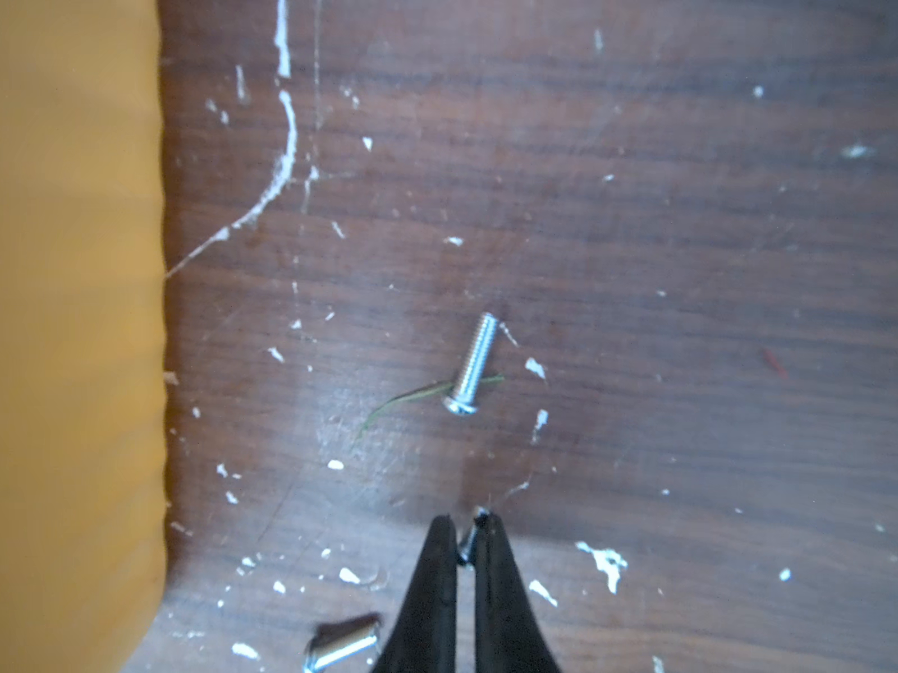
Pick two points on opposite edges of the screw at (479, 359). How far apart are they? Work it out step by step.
Real size ≈ 2.3 cm
Opposite edges: (455, 413), (497, 321)
Apparent size = √((497 - 455)² + (413 - 321)²) = 101 px
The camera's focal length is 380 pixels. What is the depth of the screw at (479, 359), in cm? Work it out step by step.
Distance from the camera = focal length × real size / apparent size = 380 × 2.3 / 101 = 8.7 cm
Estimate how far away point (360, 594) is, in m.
0.114
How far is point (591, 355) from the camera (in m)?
0.093
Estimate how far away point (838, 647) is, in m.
0.108
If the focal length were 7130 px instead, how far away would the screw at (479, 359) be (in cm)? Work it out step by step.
Distance from the camera = focal length × real size / apparent size = 7130 × 2.3 / 101 = 162.4 cm
